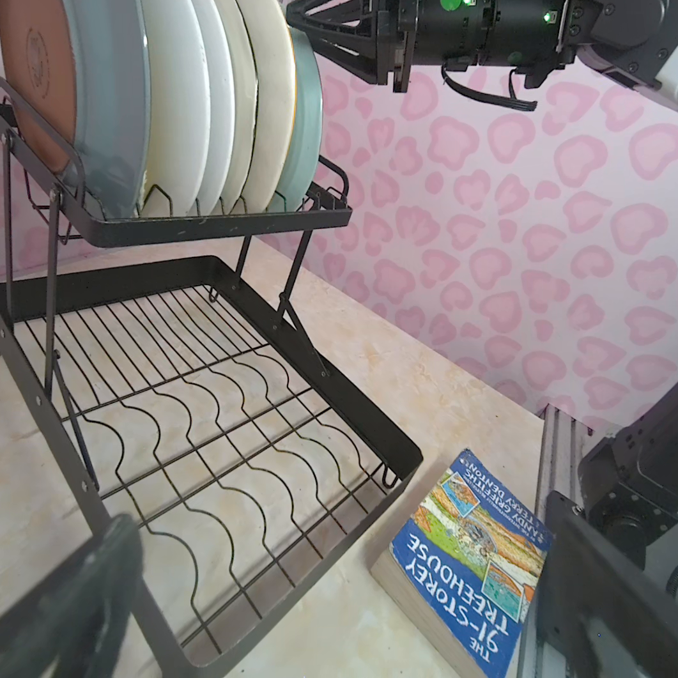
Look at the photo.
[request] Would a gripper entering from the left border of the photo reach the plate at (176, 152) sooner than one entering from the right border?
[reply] Yes.
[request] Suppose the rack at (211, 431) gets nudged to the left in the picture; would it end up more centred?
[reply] No.
